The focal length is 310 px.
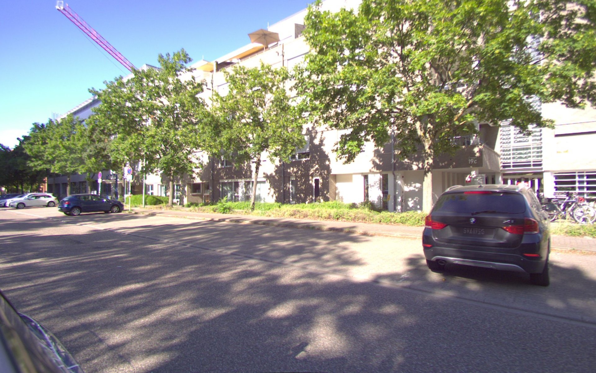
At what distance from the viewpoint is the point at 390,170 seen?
58.6 ft

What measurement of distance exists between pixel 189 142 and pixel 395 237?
15813 mm

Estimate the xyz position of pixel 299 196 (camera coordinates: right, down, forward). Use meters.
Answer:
(0.45, 0.77, 22.27)

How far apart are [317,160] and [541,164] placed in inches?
526

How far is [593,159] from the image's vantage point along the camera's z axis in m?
16.7

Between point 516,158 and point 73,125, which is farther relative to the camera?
point 73,125

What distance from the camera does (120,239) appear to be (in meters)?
10.6

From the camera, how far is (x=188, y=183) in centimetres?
3200

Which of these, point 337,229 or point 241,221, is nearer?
point 337,229

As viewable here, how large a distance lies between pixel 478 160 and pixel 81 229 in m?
18.8

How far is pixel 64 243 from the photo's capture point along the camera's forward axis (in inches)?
372

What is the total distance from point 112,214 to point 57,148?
18.4 m

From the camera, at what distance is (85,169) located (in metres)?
32.3

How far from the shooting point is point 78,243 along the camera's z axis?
9650 millimetres

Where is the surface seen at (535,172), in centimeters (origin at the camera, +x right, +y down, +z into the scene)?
(1486, -77, 1897)

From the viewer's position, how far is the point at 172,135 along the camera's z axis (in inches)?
807

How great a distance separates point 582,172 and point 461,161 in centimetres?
805

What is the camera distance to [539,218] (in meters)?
4.37

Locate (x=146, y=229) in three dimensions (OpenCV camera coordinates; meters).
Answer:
(-6.24, 1.82, 13.20)

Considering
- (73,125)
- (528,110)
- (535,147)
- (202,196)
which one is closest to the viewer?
(528,110)

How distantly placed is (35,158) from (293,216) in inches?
1589

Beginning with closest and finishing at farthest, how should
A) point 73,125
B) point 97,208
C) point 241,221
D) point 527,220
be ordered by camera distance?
point 527,220, point 241,221, point 97,208, point 73,125

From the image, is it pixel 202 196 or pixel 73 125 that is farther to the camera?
pixel 73 125
